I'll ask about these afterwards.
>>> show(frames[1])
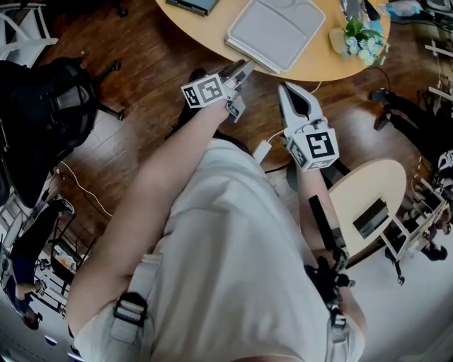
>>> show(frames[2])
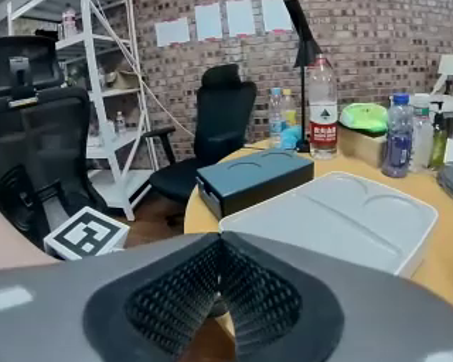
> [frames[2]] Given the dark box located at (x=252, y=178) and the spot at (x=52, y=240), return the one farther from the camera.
dark box located at (x=252, y=178)
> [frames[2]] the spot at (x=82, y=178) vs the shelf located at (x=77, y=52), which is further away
shelf located at (x=77, y=52)
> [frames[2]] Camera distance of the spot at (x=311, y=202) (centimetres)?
31.8
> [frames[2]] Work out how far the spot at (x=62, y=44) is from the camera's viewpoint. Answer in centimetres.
108.1
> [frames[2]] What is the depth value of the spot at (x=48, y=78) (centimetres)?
54.3
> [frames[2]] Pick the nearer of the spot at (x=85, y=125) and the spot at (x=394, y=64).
spot at (x=85, y=125)
